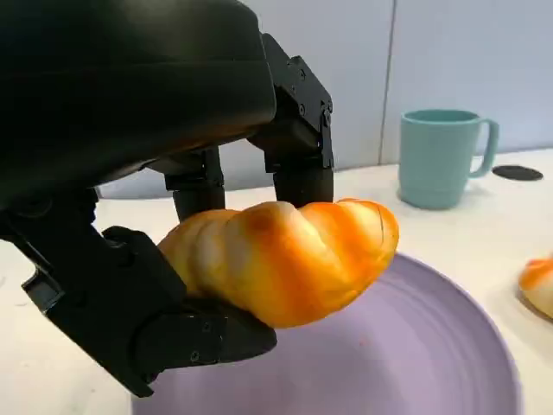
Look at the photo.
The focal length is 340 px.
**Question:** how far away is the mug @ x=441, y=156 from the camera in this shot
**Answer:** Estimated at 27.9 cm.

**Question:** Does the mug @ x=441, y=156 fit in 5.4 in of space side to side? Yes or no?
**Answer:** yes

